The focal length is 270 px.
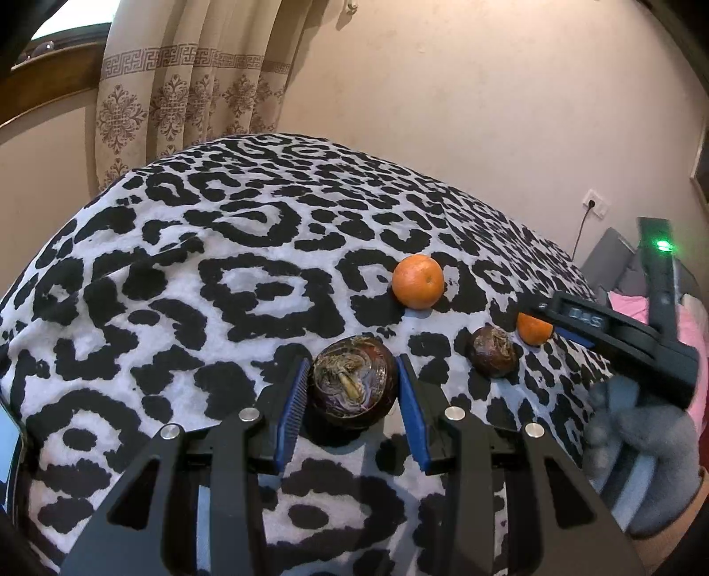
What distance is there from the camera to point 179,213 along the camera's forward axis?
0.183m

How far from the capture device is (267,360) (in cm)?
13.8

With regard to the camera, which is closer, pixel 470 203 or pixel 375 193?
pixel 375 193

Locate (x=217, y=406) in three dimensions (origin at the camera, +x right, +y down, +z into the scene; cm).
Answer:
(-6.5, 5.5, 11.2)

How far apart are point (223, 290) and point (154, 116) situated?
529 mm

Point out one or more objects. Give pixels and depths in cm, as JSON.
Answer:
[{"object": "big orange", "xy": [418, 281], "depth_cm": 18.6}, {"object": "smaller orange", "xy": [534, 328], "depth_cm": 20.6}, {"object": "dark brown round fruit", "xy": [354, 381], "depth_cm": 10.7}, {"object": "spotted blanket", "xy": [221, 274], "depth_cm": 16.5}]

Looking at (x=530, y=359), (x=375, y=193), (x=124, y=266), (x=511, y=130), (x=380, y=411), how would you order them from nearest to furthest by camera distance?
(x=380, y=411)
(x=124, y=266)
(x=530, y=359)
(x=375, y=193)
(x=511, y=130)

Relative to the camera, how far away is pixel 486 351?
175mm

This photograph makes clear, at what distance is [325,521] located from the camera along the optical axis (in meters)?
0.089

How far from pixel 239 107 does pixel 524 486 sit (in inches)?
38.53

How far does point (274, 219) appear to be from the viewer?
21.7 centimetres

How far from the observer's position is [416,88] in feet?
2.753

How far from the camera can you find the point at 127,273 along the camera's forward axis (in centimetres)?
12.5

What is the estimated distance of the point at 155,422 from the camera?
9.3 centimetres

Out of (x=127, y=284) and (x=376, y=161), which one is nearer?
(x=127, y=284)

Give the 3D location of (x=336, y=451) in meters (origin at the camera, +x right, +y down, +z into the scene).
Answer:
(-0.007, 0.076, 0.115)

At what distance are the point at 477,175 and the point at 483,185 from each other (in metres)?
0.052

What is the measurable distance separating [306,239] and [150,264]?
12.2 cm
